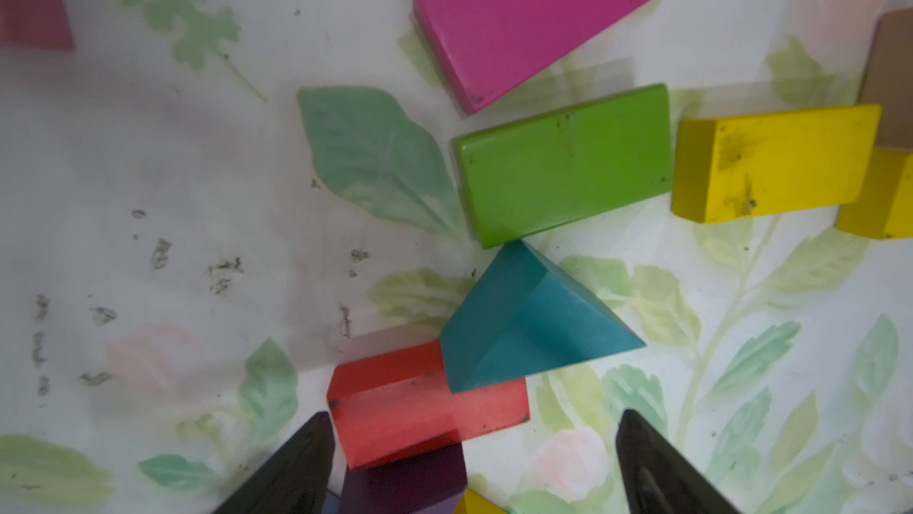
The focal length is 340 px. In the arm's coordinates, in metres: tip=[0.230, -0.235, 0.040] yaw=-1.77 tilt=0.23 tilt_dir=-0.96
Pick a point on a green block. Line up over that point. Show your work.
Green block: pixel (565, 164)
Going straight down, the gripper lands at: (473, 399)
Offset right in the image ≈ 0.027 m
Offset up in the image ≈ 0.067 m
Image right, in the arm's axes = (cos(yaw), sin(yaw)) = (cos(-1.77), sin(-1.77)) = (-0.198, -0.980)
Image up, in the arm's axes = (-sin(yaw), cos(yaw)) = (0.980, -0.198)
Move = offset right * image right + offset up * image up = 0.027 * (-0.198, -0.980) + 0.067 * (0.980, -0.198) = (0.060, -0.040) m
New position = tip + move = (0.230, -0.235) + (0.060, -0.040) = (0.290, -0.275) m
Distance to move = sqrt(0.060^2 + (-0.040)^2) = 0.072 m
Lined up before the move (within 0.02 m)? 0.072 >= 0.02, so no
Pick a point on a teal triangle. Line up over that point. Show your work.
Teal triangle: pixel (530, 318)
Going straight down, the gripper lands at: (473, 399)
Offset right in the image ≈ 0.013 m
Offset up in the image ≈ 0.031 m
Image right, in the arm's axes = (cos(yaw), sin(yaw)) = (cos(-1.77), sin(-1.77)) = (-0.198, -0.980)
Image up, in the arm's axes = (-sin(yaw), cos(yaw)) = (0.980, -0.198)
Move = offset right * image right + offset up * image up = 0.013 * (-0.198, -0.980) + 0.031 * (0.980, -0.198) = (0.028, -0.019) m
New position = tip + move = (0.230, -0.235) + (0.028, -0.019) = (0.258, -0.254) m
Distance to move = sqrt(0.028^2 + (-0.019)^2) = 0.034 m
Lined up before the move (within 0.02 m)? 0.034 >= 0.02, so no
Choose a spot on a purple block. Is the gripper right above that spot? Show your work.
Purple block: pixel (398, 498)
Going straight down, the gripper lands at: (473, 399)
Offset right in the image ≈ -0.024 m
Offset up in the image ≈ -0.022 m
Image right, in the arm's axes = (cos(yaw), sin(yaw)) = (cos(-1.77), sin(-1.77)) = (-0.198, -0.980)
Image up, in the arm's axes = (-sin(yaw), cos(yaw)) = (0.980, -0.198)
Move = offset right * image right + offset up * image up = -0.024 * (-0.198, -0.980) + (-0.022) * (0.980, -0.198) = (-0.017, 0.028) m
New position = tip + move = (0.230, -0.235) + (-0.017, 0.028) = (0.213, -0.207) m
Distance to move = sqrt((-0.017)^2 + 0.028^2) = 0.033 m
Lined up (within 0.02 m)? 0.033 >= 0.02, so no
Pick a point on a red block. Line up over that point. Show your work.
Red block: pixel (392, 414)
Going straight down, the gripper lands at: (473, 399)
Offset right in the image ≈ -0.024 m
Offset up in the image ≈ -0.002 m
Image right, in the arm's axes = (cos(yaw), sin(yaw)) = (cos(-1.77), sin(-1.77)) = (-0.198, -0.980)
Image up, in the arm's axes = (-sin(yaw), cos(yaw)) = (0.980, -0.198)
Move = offset right * image right + offset up * image up = -0.024 * (-0.198, -0.980) + (-0.002) * (0.980, -0.198) = (0.003, 0.024) m
New position = tip + move = (0.230, -0.235) + (0.003, 0.024) = (0.233, -0.211) m
Distance to move = sqrt(0.003^2 + 0.024^2) = 0.024 m
Lined up before the move (within 0.02 m)? 0.024 >= 0.02, so no
